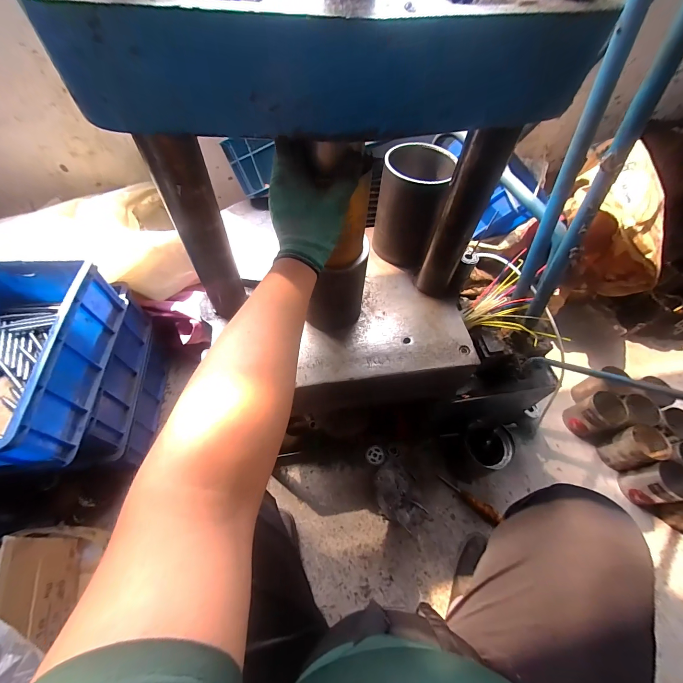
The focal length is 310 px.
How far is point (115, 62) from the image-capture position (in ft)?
0.82

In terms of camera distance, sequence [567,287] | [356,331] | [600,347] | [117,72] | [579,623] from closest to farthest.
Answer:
[117,72] → [579,623] → [356,331] → [567,287] → [600,347]

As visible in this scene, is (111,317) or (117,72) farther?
(111,317)

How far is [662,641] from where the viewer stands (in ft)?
2.27

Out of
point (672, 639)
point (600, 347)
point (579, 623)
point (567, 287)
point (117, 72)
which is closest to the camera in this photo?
point (117, 72)

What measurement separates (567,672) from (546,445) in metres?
0.67

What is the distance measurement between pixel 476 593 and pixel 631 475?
2.374 feet

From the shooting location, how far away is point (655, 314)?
1.05 m

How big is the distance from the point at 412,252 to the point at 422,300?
105 millimetres

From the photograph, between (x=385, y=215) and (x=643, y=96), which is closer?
(x=643, y=96)

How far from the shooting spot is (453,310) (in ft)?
2.00

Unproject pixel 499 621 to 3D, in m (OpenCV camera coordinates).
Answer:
(0.193, 0.343, 0.385)

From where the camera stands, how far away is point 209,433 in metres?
0.22

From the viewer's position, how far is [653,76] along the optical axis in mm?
362

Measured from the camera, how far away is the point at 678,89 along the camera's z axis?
40.75 inches

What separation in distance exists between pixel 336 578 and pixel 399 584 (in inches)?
5.77

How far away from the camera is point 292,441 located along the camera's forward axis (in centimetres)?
84.3

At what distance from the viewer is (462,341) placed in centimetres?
57.1

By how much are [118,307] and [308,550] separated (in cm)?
72.8

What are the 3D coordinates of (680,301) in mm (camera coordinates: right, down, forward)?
(1165, -136, 1080)

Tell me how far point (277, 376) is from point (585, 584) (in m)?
0.43

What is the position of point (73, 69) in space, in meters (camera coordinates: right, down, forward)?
(-0.224, -0.227, 0.263)

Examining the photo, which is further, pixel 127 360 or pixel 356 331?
pixel 127 360
